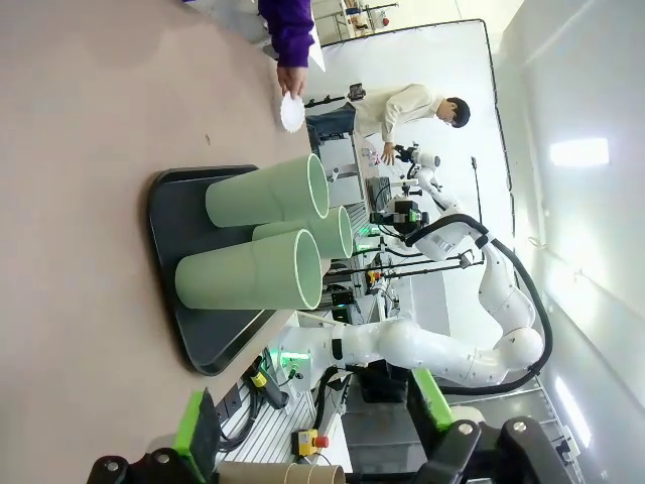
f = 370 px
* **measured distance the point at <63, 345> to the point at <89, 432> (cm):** 8.0
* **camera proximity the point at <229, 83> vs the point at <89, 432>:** point at <89, 432>
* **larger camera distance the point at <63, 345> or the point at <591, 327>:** point at <591, 327>
